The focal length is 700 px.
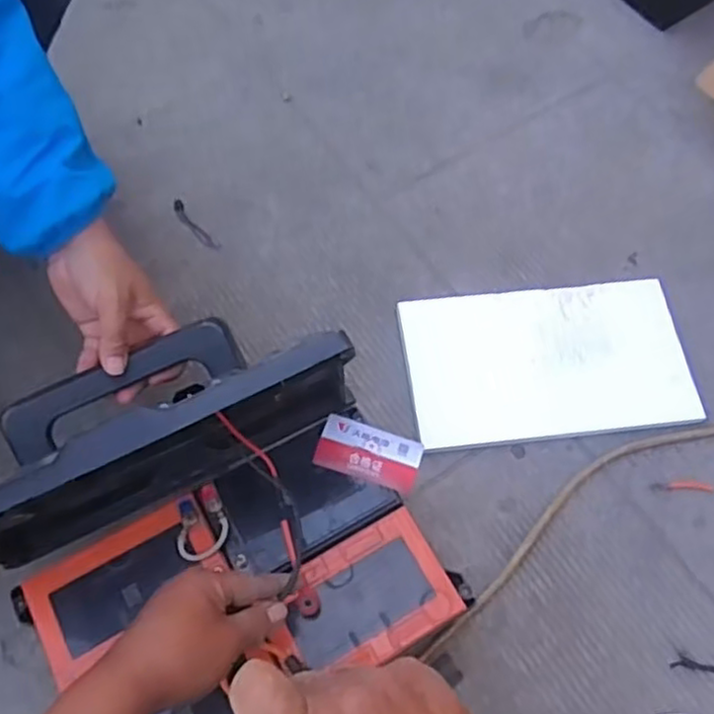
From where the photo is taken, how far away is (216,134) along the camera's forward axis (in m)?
0.941

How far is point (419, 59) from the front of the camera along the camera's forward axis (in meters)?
0.996

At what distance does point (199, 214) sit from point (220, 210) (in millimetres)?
26

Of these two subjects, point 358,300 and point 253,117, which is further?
point 253,117

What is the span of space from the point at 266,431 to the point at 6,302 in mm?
382

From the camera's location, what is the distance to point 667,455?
2.464 feet

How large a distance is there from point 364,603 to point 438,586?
0.212 ft

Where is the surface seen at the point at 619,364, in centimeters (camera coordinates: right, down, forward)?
(29.9, 0.9, 78.6)

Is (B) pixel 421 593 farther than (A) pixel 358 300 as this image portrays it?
No

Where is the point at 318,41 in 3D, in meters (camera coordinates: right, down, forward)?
(-0.054, -0.448, 1.005)

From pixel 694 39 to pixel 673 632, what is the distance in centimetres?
84.2

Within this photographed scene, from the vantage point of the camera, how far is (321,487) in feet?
2.055

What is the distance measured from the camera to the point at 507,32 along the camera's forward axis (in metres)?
1.027

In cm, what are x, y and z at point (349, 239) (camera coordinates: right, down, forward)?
(-0.9, -14.5, 86.8)

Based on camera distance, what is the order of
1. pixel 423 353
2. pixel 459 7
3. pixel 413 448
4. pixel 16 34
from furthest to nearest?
pixel 459 7, pixel 423 353, pixel 413 448, pixel 16 34

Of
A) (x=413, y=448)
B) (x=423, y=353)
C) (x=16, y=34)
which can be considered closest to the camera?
(x=16, y=34)

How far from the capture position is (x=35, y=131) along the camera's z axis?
54.4cm

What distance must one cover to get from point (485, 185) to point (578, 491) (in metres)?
0.410

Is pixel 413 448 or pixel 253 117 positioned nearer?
pixel 413 448

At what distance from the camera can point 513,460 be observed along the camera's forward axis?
29.49 inches

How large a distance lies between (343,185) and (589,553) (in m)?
0.532

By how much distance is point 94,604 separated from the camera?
1.934 feet

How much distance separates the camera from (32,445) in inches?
21.76
